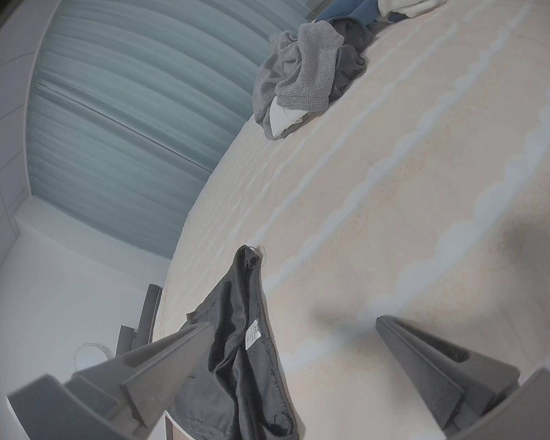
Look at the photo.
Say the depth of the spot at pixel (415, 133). About 10 centimeters.
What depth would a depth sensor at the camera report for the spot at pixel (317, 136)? Looks like 23 centimeters.
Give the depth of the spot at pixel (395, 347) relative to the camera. Roughly 6 centimeters.
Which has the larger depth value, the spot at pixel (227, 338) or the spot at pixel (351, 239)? The spot at pixel (227, 338) is further away.
